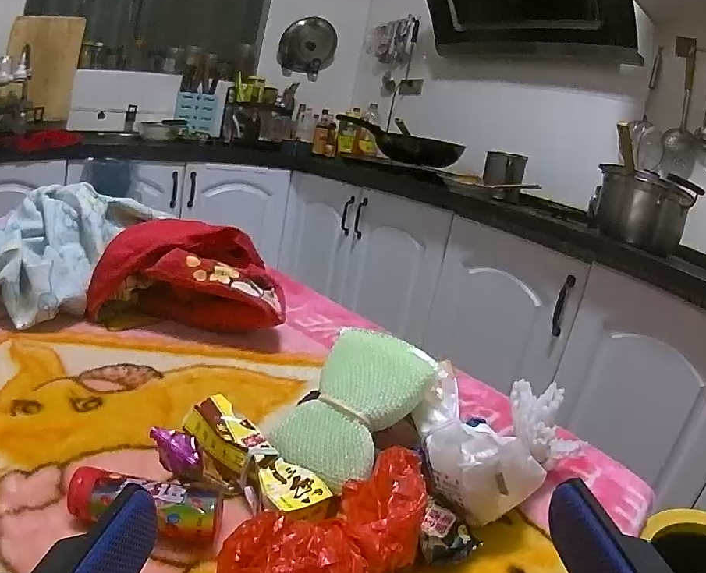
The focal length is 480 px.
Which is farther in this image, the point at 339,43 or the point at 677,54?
the point at 339,43

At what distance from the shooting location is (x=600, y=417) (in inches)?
32.35

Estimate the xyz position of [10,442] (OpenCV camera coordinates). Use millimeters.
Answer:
(-248, 102, 268)

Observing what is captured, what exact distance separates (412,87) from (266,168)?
0.818m

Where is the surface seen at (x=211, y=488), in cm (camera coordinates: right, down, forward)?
(-8.2, 11.3, 24.8)

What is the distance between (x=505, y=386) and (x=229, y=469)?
33.67 inches

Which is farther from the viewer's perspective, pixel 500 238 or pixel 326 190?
pixel 326 190

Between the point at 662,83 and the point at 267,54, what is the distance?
1.710 meters

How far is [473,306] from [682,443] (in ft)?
1.872

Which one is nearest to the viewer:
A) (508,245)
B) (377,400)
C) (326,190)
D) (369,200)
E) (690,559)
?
(377,400)

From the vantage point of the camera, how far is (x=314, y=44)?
2.168m

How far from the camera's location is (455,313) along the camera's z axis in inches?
45.28

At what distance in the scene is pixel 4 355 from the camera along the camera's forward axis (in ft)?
1.233

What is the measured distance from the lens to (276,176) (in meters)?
1.755

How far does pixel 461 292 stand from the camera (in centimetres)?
113.6

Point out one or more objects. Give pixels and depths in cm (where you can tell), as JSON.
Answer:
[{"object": "green mesh sponge", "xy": [356, 411]}, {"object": "crumpled red plastic bag", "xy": [324, 559], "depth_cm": 18.4}, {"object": "red cloth", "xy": [192, 278], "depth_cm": 47.9}, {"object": "white plastic bag", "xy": [480, 461], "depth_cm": 25.3}, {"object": "red candy tube", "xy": [187, 511], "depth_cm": 22.6}]

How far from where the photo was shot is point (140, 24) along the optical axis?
5.951 ft

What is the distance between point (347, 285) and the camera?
1.524 m
